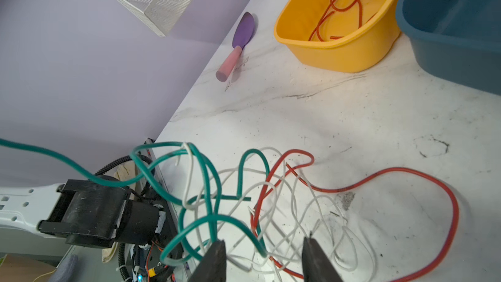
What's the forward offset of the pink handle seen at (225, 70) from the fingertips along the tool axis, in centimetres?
37.6
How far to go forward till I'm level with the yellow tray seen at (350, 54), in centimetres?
17.7
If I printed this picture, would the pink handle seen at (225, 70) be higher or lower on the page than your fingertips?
Higher
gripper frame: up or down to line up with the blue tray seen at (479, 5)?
up
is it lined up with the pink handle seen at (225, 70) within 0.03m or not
No
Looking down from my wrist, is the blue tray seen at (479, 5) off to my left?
No
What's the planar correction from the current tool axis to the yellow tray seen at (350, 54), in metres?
0.101 right, 0.055 up
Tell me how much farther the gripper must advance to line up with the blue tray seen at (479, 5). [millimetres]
171
